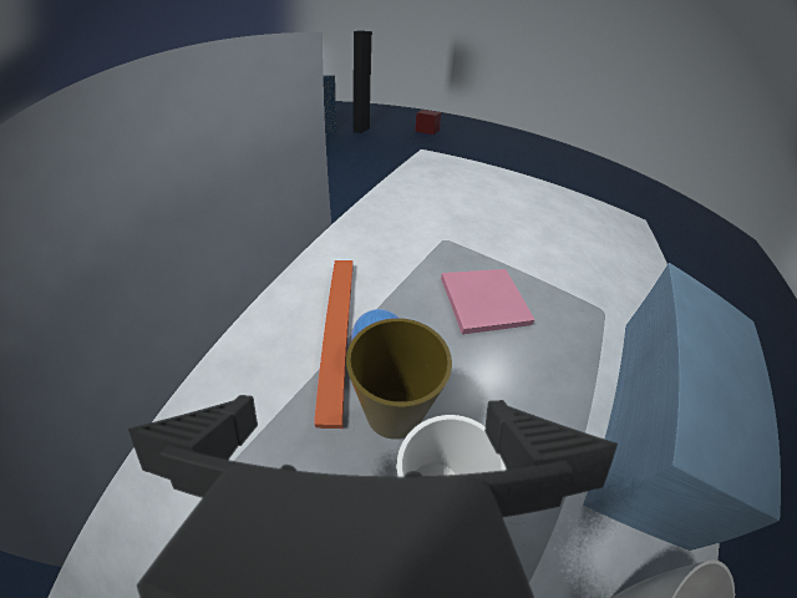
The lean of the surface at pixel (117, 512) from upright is 90 degrees.
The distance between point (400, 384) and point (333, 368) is 6 cm.
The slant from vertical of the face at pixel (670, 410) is 0 degrees.
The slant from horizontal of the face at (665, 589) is 88 degrees.
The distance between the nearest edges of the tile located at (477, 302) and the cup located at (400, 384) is 9 cm.
